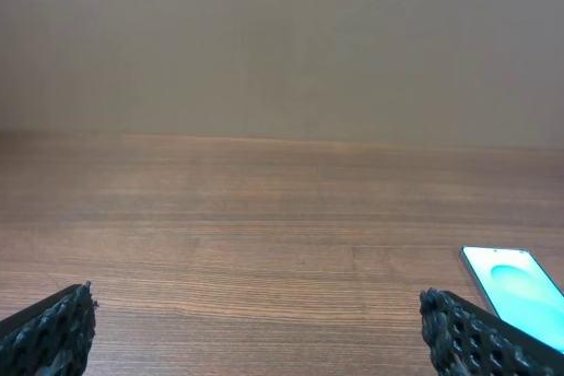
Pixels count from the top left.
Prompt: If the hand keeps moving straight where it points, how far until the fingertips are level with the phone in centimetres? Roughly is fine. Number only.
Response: 16

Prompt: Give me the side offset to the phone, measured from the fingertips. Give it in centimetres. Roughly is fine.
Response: right: 23

